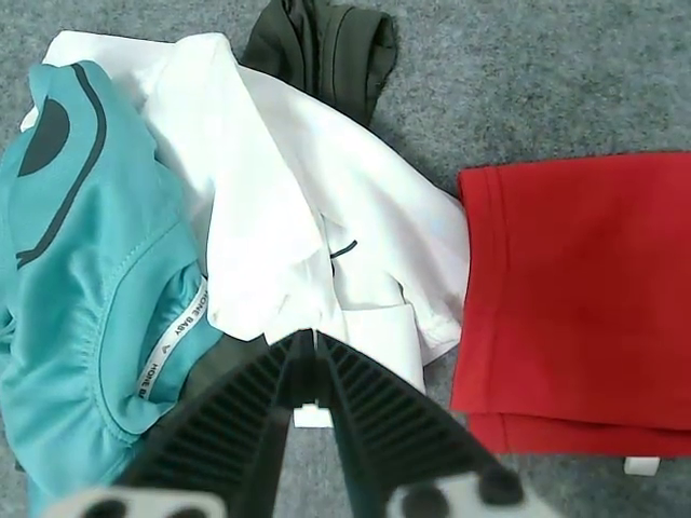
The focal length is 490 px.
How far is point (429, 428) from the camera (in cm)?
9.3
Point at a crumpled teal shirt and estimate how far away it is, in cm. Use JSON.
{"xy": [87, 248], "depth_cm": 21.7}
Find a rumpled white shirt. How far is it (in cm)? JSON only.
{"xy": [293, 216], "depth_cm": 21.6}
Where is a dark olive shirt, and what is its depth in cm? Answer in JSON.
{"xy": [325, 44], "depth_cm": 26.1}
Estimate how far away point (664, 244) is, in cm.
24.2
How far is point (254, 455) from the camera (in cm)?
8.7
